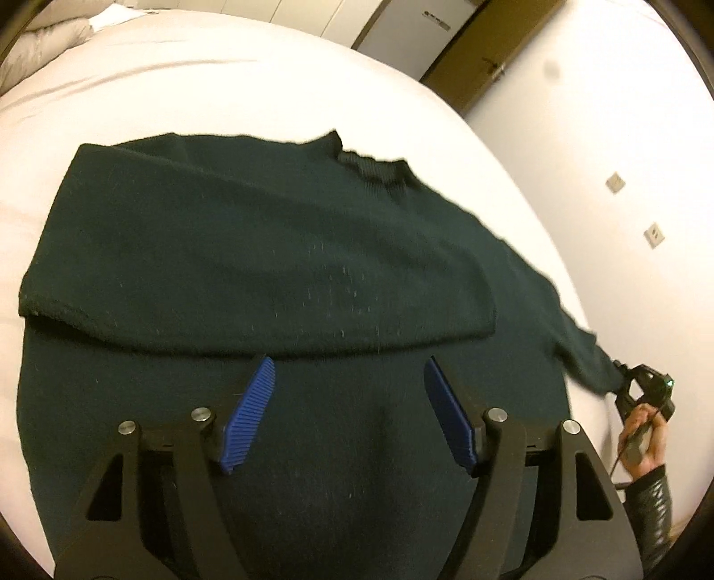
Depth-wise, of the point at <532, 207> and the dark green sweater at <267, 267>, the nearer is the dark green sweater at <267, 267>.
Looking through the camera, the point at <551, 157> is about 1.192 metres away.
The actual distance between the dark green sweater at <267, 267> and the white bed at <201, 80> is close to 0.338 metres.
